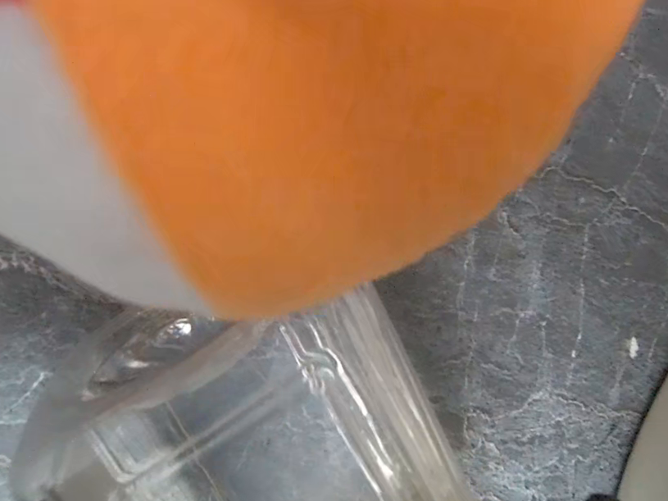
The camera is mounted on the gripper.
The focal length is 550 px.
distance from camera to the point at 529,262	15.1 centimeters
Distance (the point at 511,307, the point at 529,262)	1.3 centimeters
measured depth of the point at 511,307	15.1 centimeters
